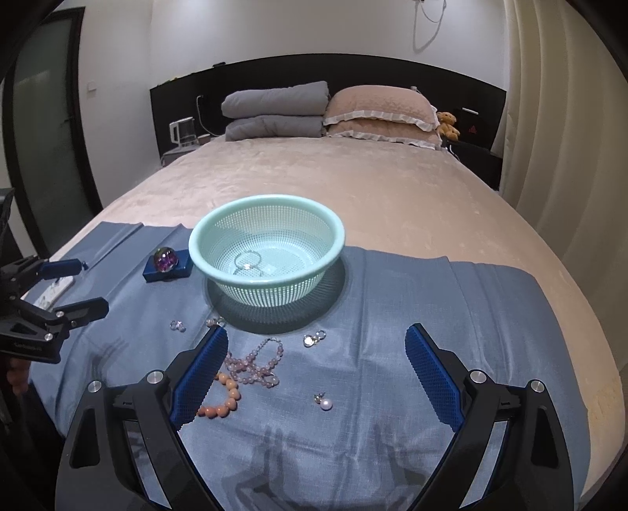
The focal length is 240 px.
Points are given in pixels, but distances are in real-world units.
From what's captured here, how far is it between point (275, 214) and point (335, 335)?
223 millimetres

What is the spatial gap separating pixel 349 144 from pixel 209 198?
0.760 m

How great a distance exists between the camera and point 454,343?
0.809ft

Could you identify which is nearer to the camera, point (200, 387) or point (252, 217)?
point (200, 387)

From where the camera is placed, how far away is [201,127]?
1604 millimetres

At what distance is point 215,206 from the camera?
0.527 m

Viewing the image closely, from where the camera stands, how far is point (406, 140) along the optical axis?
114.0 centimetres

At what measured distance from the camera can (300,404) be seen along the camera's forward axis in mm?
208

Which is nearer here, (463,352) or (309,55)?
(463,352)

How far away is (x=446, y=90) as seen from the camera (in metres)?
1.157

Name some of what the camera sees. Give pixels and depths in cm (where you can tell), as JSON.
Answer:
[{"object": "mint green mesh basket", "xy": [267, 208]}, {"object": "silver ring bracelet", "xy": [248, 261]}, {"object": "blue cloth", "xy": [393, 315], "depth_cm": 28.9}, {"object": "pink bead bracelet", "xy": [255, 364]}, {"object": "pearl earring", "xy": [325, 403], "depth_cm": 20.4}, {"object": "orange bead bracelet", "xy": [231, 399]}]

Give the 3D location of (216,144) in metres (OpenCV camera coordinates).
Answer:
(-0.549, -0.668, 1.185)

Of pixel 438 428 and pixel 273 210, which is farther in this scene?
pixel 273 210

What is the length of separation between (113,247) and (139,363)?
0.341 m

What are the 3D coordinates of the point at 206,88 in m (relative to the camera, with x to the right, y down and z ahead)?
(-0.846, -1.372, 1.409)

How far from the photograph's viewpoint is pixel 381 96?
3.543ft

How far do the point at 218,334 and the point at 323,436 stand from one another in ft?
0.518

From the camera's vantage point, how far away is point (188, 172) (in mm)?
807
